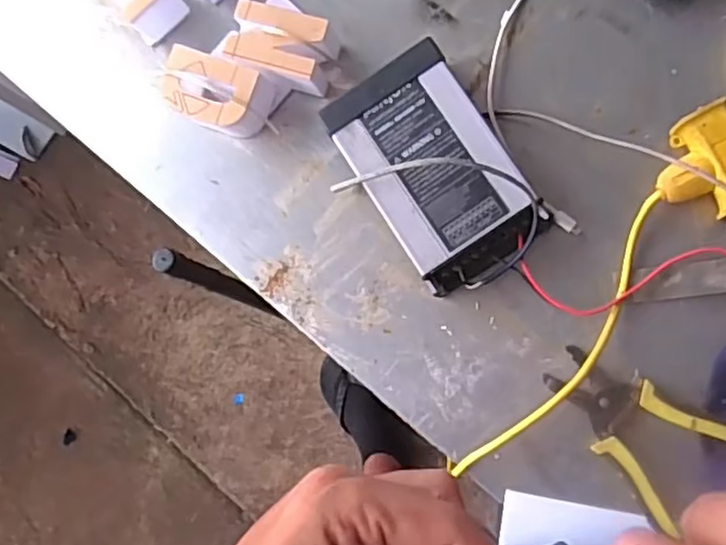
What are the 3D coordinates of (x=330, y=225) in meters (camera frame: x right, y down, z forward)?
(-0.027, -0.040, 0.595)

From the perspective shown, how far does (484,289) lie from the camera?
56.3 cm

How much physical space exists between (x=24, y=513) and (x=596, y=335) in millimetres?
1394

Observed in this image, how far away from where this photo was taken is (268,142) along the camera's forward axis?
2.007 ft

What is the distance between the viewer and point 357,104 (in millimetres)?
556

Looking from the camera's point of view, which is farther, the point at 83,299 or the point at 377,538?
the point at 83,299

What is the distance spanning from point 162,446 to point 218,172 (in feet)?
3.234

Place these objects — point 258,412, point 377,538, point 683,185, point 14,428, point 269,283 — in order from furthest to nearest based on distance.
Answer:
point 14,428 > point 258,412 > point 269,283 > point 683,185 > point 377,538

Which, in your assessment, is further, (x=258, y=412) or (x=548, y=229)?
(x=258, y=412)

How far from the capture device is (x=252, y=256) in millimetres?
612

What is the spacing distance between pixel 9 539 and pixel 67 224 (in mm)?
676

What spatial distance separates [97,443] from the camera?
148.2 centimetres

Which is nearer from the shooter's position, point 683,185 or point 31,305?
point 683,185

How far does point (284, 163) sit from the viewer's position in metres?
0.608

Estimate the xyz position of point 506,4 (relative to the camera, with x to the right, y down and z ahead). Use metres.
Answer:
(0.125, -0.234, 0.585)

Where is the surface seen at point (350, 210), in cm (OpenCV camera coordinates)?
(-1.0, -5.3, 58.7)

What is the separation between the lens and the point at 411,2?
1.991ft

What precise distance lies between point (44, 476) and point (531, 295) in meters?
1.304

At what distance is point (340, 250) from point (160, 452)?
40.36 inches

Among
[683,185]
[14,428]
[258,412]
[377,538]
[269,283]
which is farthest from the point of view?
[14,428]

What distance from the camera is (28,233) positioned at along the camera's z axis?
1.589 m

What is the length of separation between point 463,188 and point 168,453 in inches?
44.31

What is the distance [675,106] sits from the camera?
1.778 feet
